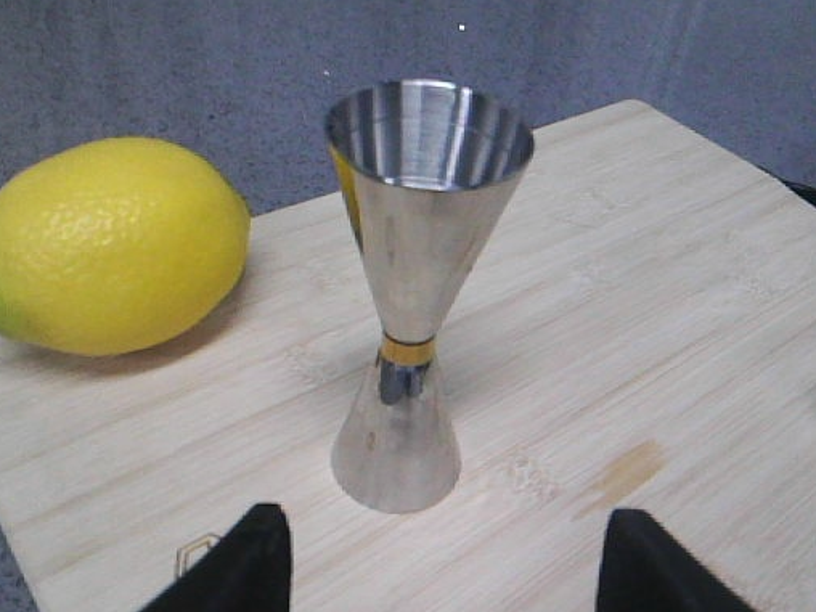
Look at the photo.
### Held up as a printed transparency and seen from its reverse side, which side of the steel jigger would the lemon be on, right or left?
Right

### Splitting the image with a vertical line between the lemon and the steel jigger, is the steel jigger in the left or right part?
Right

